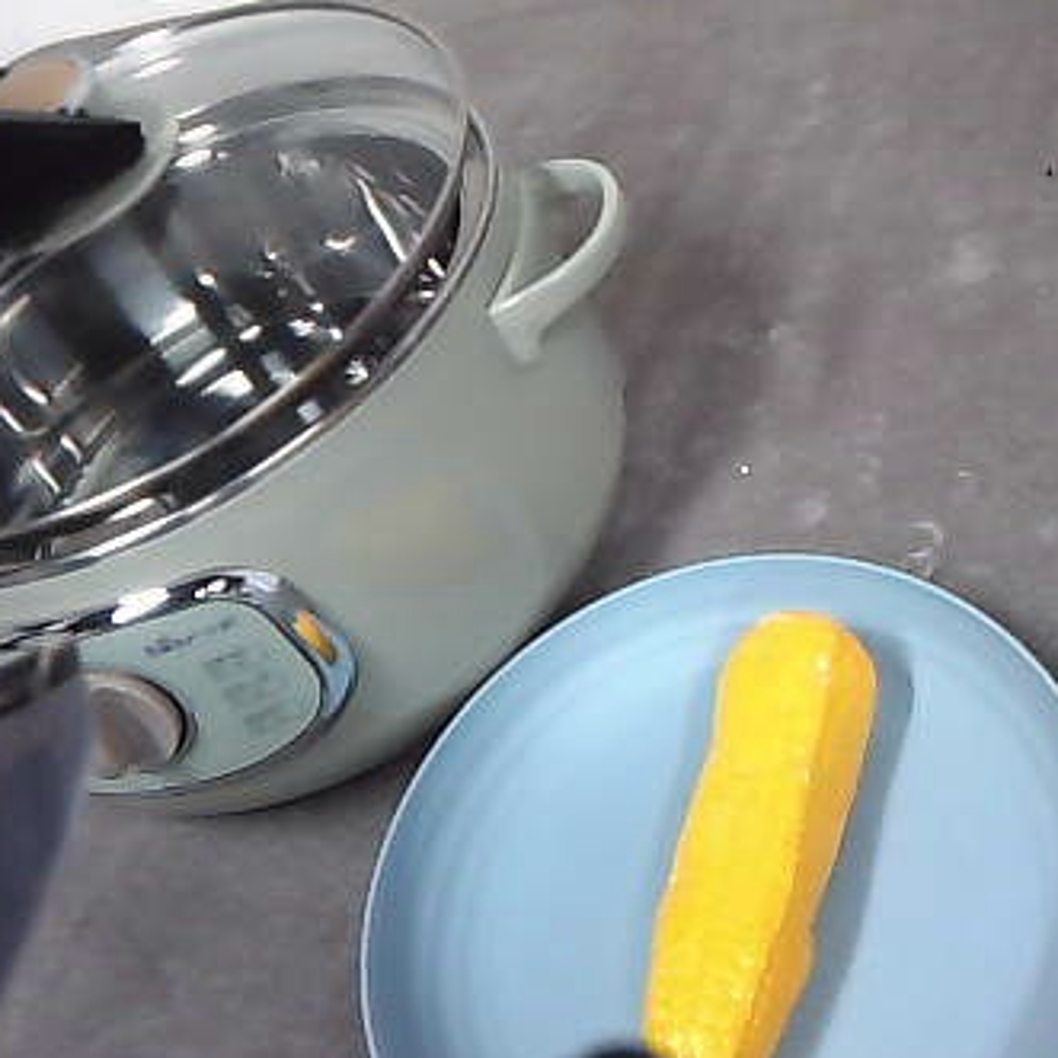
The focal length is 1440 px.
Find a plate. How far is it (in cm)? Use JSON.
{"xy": [941, 1021], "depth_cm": 34.3}
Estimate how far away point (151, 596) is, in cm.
38.2
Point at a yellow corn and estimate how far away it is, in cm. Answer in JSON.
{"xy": [762, 829], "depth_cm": 36.0}
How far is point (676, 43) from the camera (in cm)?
74.5
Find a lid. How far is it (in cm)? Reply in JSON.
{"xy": [116, 365], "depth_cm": 54.1}
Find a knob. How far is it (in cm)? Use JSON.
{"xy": [139, 723], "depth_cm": 39.6}
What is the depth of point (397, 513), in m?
0.402
